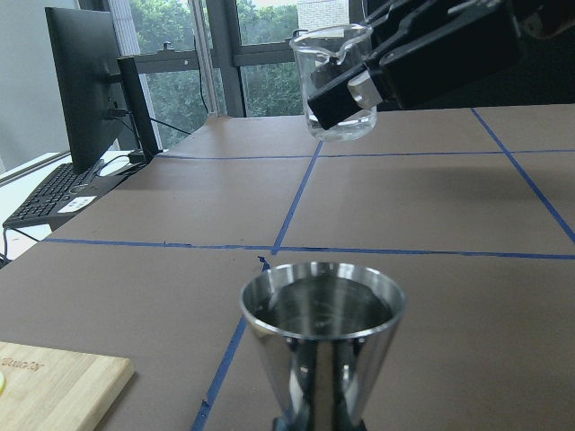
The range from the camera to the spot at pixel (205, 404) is 37.0 cm.
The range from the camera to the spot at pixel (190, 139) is 118.4 cm.
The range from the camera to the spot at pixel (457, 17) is 18.9 cm.
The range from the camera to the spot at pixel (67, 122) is 82.2 cm.
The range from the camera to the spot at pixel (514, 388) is 35.6 cm.
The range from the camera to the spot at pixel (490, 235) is 57.9 cm.
